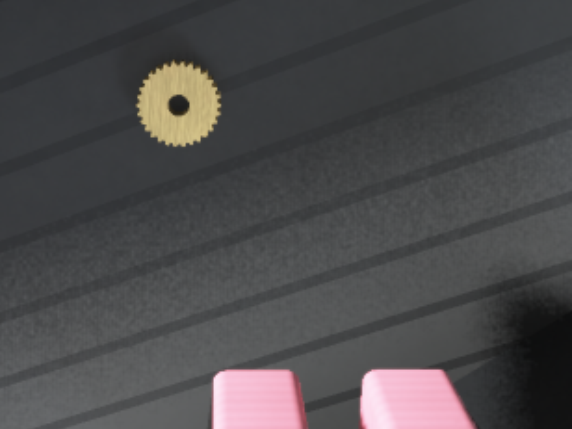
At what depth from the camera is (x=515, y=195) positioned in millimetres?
304

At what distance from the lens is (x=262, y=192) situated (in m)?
0.294

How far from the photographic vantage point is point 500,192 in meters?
0.303

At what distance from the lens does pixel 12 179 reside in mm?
283

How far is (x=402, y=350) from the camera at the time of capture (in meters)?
0.323

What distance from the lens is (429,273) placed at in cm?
31.2
